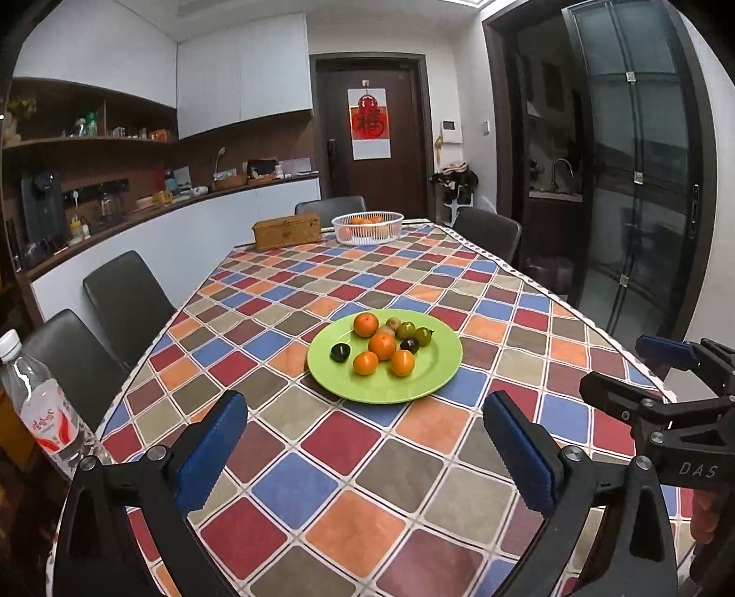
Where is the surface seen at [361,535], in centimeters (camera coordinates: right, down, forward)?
(-0.4, 20.2, 18.6)

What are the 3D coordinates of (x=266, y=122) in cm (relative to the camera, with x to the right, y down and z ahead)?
(-74.5, -132.2, 178.4)

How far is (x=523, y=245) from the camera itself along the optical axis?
2.00m

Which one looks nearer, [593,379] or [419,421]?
[593,379]

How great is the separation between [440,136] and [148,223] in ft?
7.37

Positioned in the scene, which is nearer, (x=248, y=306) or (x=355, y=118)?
(x=248, y=306)

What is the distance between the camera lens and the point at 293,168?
6.704 feet

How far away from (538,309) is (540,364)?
0.597 ft

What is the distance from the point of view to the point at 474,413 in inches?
11.98

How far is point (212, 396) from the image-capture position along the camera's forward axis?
1.163 ft

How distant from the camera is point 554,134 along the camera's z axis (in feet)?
7.00

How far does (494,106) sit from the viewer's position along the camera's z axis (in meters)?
1.56

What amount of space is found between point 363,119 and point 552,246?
77.46 inches

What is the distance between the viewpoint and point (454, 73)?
190.2cm

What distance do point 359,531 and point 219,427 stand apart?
0.19 metres

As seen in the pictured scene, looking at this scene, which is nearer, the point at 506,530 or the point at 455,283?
the point at 506,530

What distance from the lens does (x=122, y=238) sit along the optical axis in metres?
0.90
